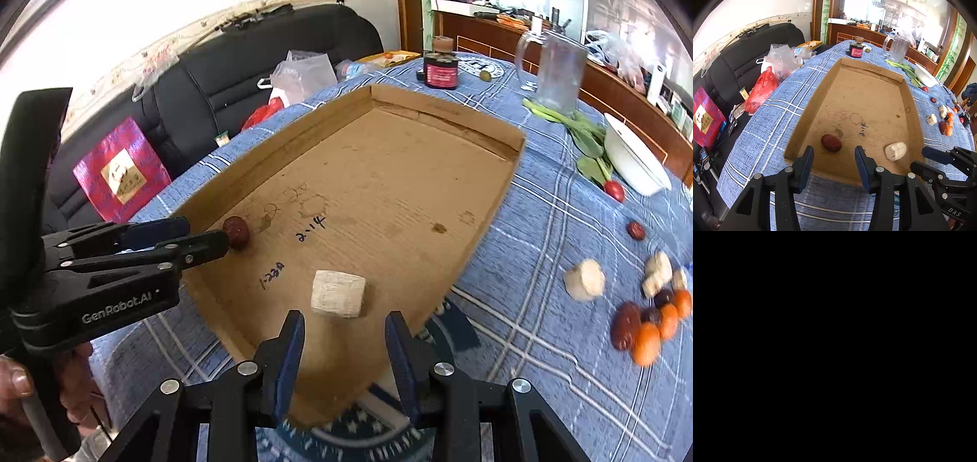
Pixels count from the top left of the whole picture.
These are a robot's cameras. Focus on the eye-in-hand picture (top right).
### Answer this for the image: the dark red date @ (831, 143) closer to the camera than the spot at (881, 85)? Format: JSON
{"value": true}

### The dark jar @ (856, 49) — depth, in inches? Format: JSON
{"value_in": 13.9}

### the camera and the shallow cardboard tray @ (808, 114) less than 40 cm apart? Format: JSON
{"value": true}

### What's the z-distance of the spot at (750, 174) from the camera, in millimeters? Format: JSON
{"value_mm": 107}

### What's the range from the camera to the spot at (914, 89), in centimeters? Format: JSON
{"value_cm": 30.0}

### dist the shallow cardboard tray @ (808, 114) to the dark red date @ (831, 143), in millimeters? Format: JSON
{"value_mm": 58}

